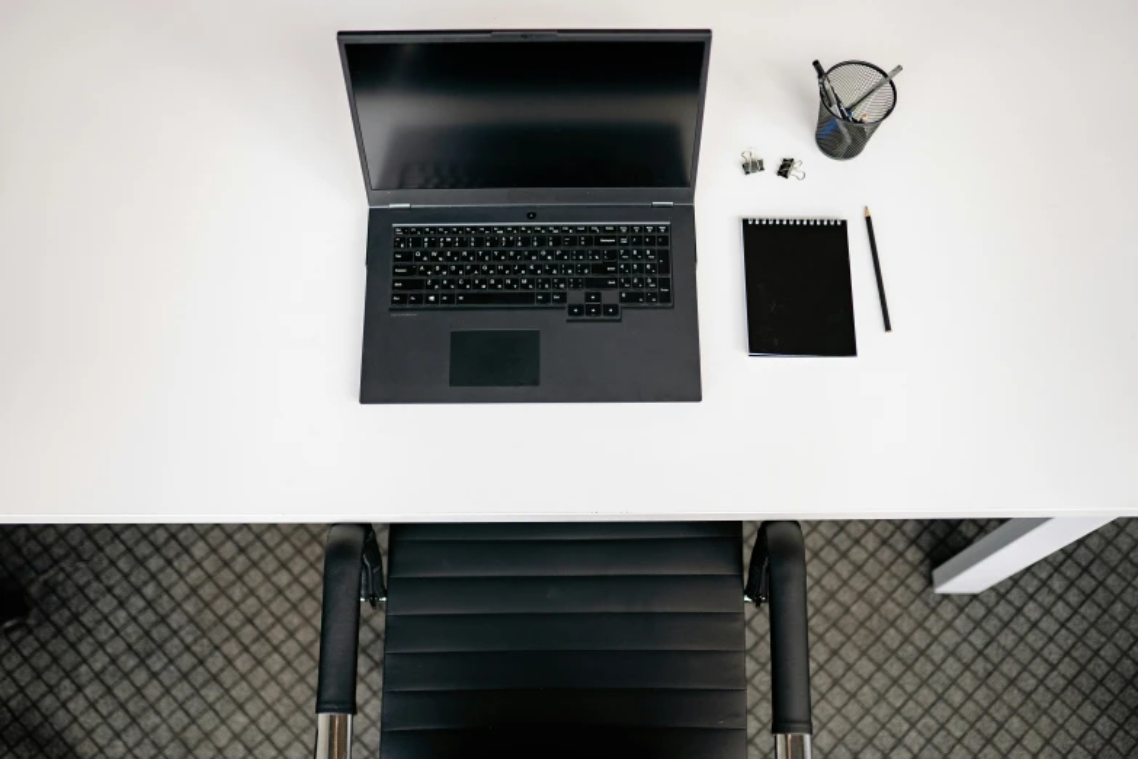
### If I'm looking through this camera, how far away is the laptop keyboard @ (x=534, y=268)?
149.9 centimetres.

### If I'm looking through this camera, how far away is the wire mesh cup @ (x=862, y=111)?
156.0 centimetres.

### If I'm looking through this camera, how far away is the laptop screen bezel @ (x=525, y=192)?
150.6 centimetres.

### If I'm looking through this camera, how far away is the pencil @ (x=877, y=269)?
150.5 centimetres.

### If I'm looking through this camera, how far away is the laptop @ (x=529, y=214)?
151.2 centimetres.

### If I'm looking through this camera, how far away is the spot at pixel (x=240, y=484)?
144.1 centimetres.

